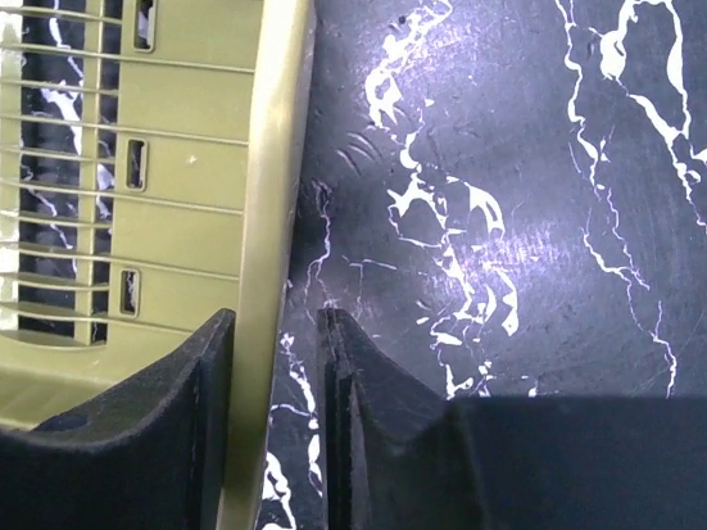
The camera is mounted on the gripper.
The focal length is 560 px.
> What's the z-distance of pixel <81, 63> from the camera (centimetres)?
25.7
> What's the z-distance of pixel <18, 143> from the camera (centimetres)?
26.1
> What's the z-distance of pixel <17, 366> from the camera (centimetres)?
27.5
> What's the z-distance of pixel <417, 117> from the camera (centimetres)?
26.9
